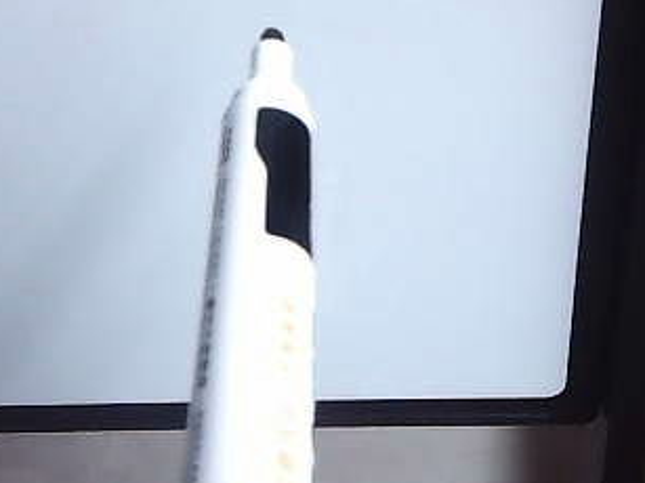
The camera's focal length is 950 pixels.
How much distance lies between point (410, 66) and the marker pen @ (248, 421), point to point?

11.1 in.

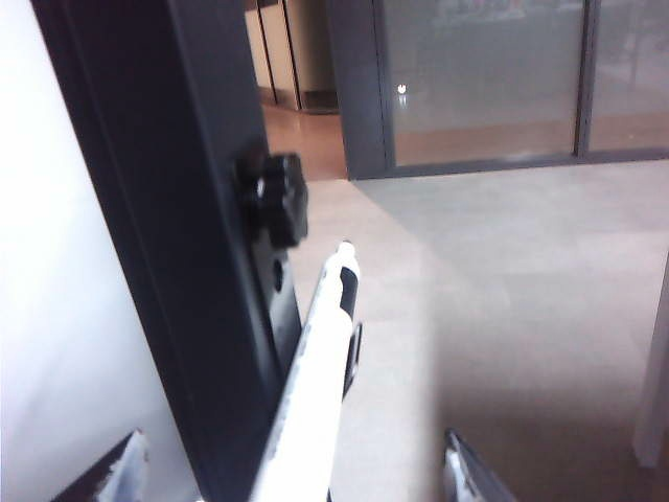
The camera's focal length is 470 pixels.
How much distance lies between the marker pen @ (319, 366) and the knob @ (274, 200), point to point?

1.9 in.

